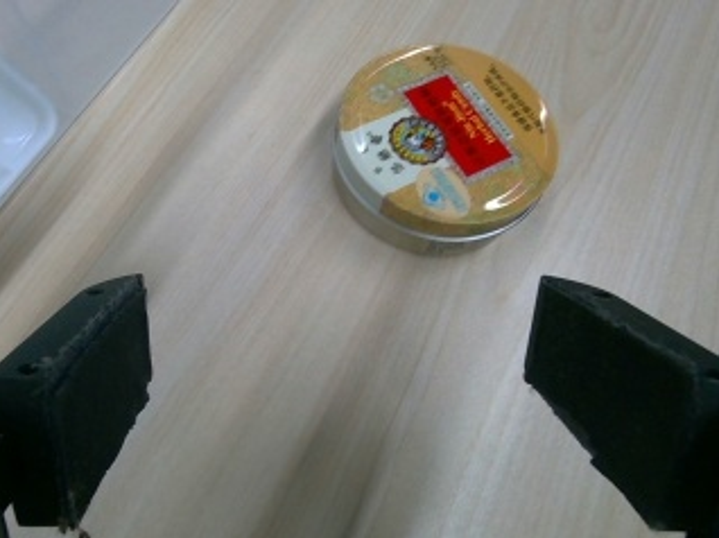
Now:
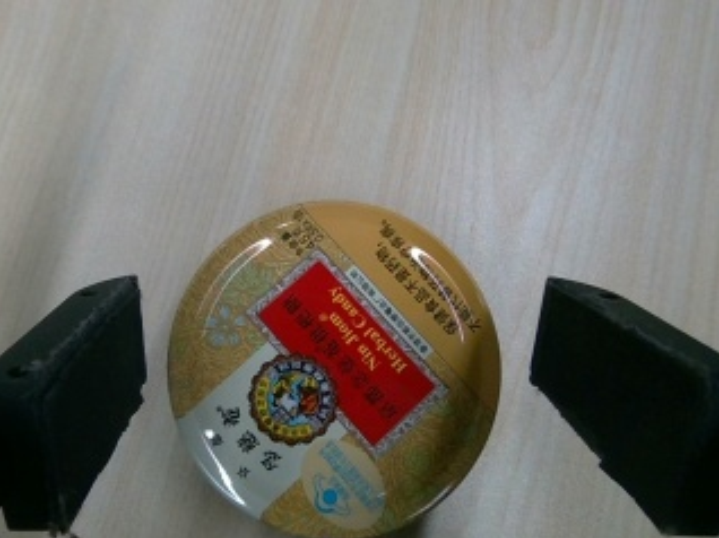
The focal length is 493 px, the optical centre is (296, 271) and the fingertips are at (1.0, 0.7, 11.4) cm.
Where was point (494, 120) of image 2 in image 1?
[566, 62]
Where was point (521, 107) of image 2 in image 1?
[586, 60]
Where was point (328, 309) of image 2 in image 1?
[448, 100]
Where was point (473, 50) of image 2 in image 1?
[557, 24]
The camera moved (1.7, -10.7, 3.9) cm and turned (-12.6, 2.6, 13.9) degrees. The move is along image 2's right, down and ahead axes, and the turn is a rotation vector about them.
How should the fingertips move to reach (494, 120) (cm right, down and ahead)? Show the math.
Match in image 1: (566, 62)
Lens distortion: small
Without the rotation = (566, 62) rotated by (12.6, -2.6, -13.9) degrees = (496, -141)
Disparity in y = -141 - 120 = -261 px
Pixels from centre = -141 - 271 = -412 px
Depth = (focal length · move down - pixels from centre · move ahead) / disparity = (493 · (-10.7) - (-412) · 3.9) / (-261) = (-5275.1 - (-1606.8)) / (-261) = -3668.3 / (-261) = 14.1 cm
Right of the camera = (x - centre x) · depth / focal length = (494 - 296) · 14.1 / 493 = 5.7 cm
Down from the camera = (y - centre y) · depth / focal length = (120 - 271) · 14.1 / 493 = -4.3 cm
Offset = (right, down, depth) - fingertips = (5.7, -4.3, 14.1) - (1.0, 0.7, 11.4) = (4.7, -5.0, 2.7) cm
Would closing now pinch that exact spot? no
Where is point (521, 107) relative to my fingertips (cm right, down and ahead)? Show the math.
Match in image 1: (586, 60)
Lens distortion: small
Without the rotation = (586, 60) rotated by (12.6, -2.6, -13.9) degrees = (517, -149)
Disparity in y = -149 - 107 = -256 px
Pixels from centre = -149 - 271 = -420 px
Depth = (focal length · move down - pixels from centre · move ahead) / disparity = (493 · (-10.7) - (-420) · 3.9) / (-256) = (-5275.1 - (-1638)) / (-256) = -3637.1 / (-256) = 14.2 cm
Right of the camera = (x - centre x) · depth / focal length = (521 - 296) · 14.2 / 493 = 6.5 cm
Down from the camera = (y - centre y) · depth / focal length = (107 - 271) · 14.2 / 493 = -4.7 cm
Offset = (right, down, depth) - fingertips = (6.5, -4.7, 14.2) - (1.0, 0.7, 11.4) = (5.5, -5.4, 2.8) cm
Would closing now pinch that exact spot? no
